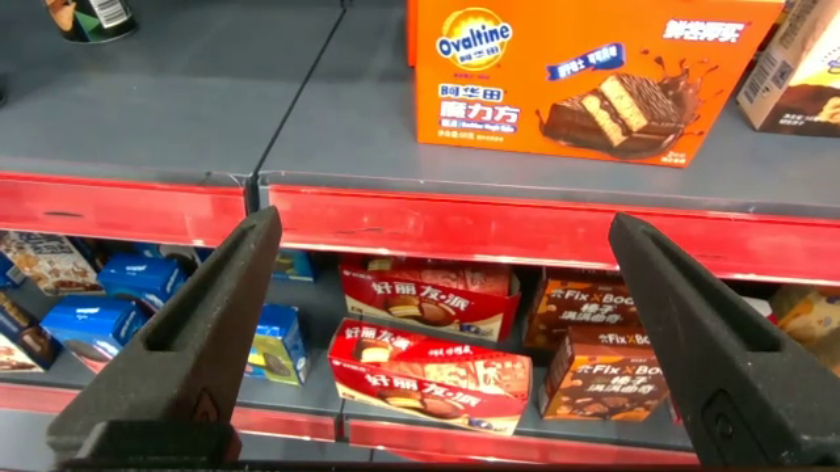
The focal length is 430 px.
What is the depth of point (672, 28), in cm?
20.5
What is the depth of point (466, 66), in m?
0.24
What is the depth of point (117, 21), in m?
0.40
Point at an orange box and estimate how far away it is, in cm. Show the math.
Pixel: (591, 79)
Opposite edges: (415, 83), (735, 83)
Size in the image = 735 - 415 = 320 px
Physical size ≈ 16.9 cm
Depth = focal length · physical size / size in the image = 430 · 16.9 / 320 = 22.7 cm
